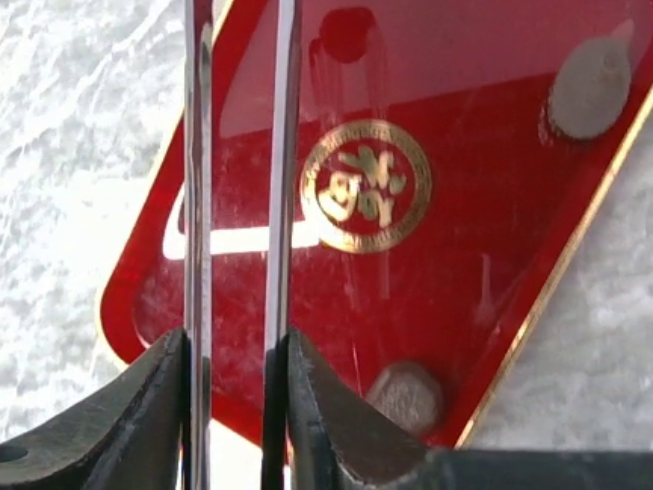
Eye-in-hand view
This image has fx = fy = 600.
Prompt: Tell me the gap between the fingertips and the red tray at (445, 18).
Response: Estimated at 177 millimeters.

